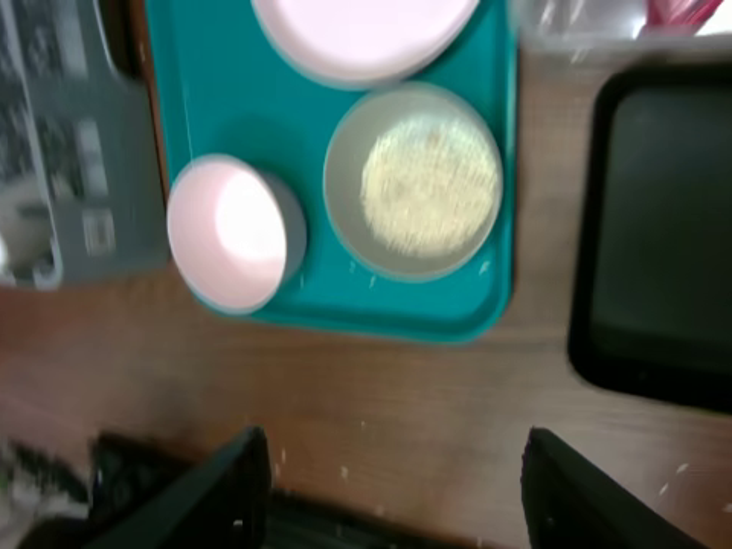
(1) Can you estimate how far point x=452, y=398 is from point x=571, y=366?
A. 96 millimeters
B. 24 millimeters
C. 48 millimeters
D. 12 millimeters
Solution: A
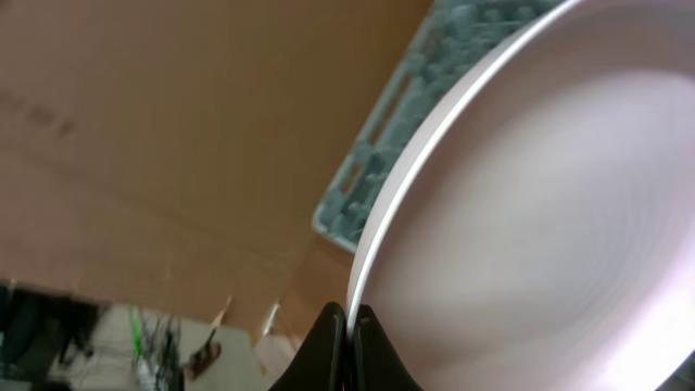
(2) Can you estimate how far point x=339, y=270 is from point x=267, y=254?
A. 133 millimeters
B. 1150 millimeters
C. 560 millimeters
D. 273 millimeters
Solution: A
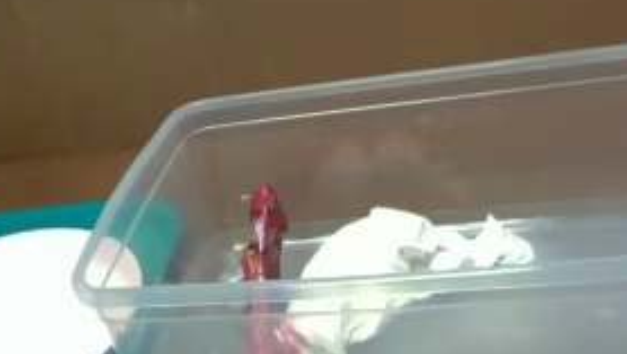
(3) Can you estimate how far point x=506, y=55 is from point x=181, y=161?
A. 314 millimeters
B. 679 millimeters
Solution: A
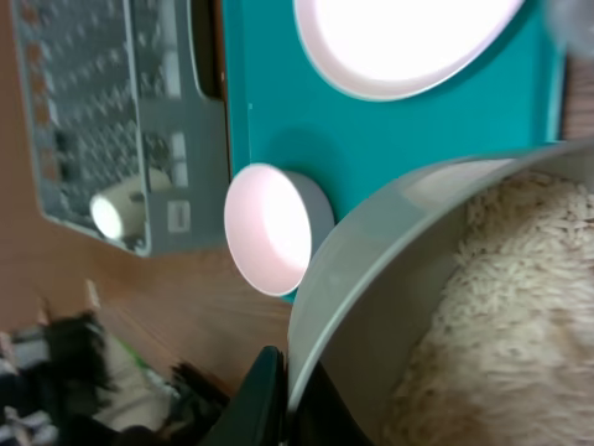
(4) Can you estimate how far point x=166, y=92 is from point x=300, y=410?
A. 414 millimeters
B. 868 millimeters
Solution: A
